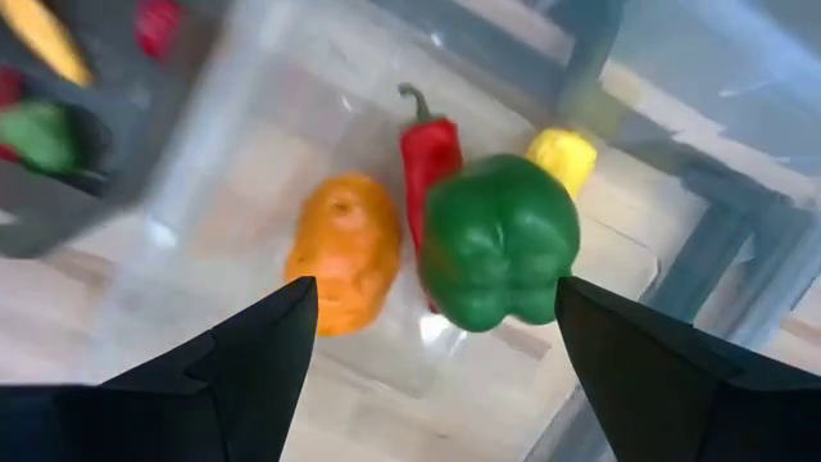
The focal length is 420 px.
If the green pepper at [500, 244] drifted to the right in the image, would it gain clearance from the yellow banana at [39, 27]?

Yes.

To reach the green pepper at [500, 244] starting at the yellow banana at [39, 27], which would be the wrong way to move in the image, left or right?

Left.

